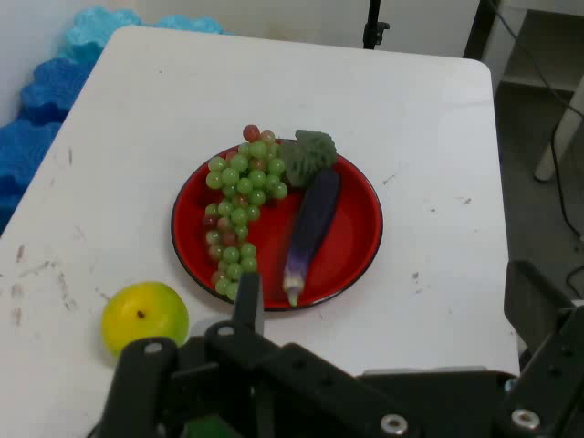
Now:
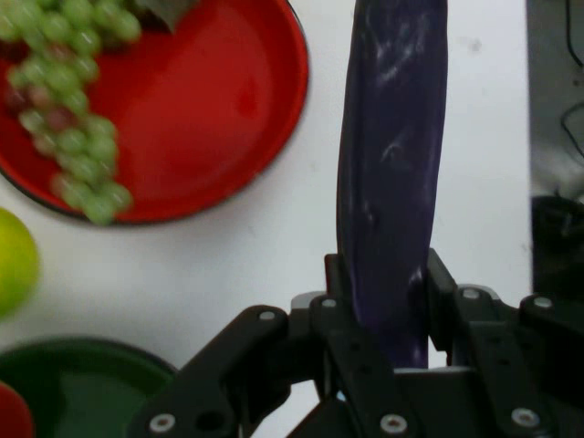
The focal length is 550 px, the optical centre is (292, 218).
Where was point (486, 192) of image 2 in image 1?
[481, 295]
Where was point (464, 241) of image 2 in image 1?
[467, 326]
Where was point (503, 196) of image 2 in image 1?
[493, 297]
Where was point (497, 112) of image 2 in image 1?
[485, 243]
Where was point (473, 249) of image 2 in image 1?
[474, 332]
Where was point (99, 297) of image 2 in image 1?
hidden
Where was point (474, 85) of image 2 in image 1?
[467, 226]
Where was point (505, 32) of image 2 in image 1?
[487, 194]
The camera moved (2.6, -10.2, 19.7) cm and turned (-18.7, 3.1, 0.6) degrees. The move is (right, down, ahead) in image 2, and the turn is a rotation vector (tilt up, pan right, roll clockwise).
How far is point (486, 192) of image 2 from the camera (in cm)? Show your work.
Same point in image 1: (481, 295)
Lens distortion: small
Without the rotation = (481, 295) rotated by (18.7, -3.1, -0.6) degrees = (449, 112)
Disparity in y = 112 − 192 = -80 px
Pixels from centre = 112 − 218 = -106 px
Depth = (focal length × move down − pixels from centre × move ahead) / disparity = (550 × (-10.2) − (-106) × 19.7) / (-80) = (-5610 − (-2088.2)) / (-80) = -3521.8 / (-80) = 44.0 cm
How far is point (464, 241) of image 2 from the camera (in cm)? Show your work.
Same point in image 1: (467, 326)
Lens distortion: small
Without the rotation = (467, 326) rotated by (18.7, -3.1, -0.6) degrees = (433, 143)
Disparity in y = 143 − 241 = -98 px
Pixels from centre = 143 − 218 = -75 px
Depth = (focal length × move down − pixels from centre × move ahead) / disparity = (550 × (-10.2) − (-75) × 19.7) / (-98) = (-5610 − (-1477.5)) / (-98) = -4132.5 / (-98) = 42.2 cm
